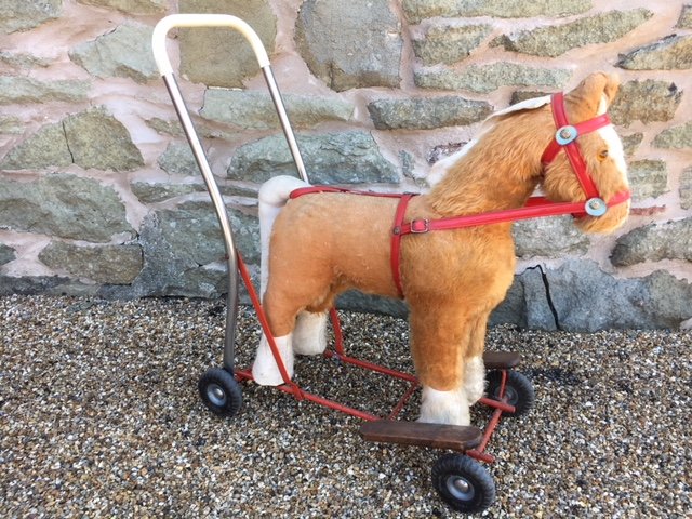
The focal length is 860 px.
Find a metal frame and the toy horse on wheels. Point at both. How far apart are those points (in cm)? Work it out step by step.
Metal frame: pixel (200, 150), depth ~ 107.7 cm
Toy horse on wheels: pixel (416, 261), depth ~ 105.5 cm
Difference across the image ~ 30.4 cm
Depth difference = 107.7 - 105.5 = 2.2 cm
Total distance = sqrt(difference across the image**2 + depth difference**2) = sqrt(30.4**2 + 2.2**2) = 30.5 cm
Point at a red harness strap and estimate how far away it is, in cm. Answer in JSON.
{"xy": [511, 213], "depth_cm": 99.5}
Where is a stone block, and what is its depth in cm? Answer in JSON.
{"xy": [317, 159], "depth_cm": 143.3}
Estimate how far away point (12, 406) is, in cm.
130.9
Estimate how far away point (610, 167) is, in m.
0.964
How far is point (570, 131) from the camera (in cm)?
95.5
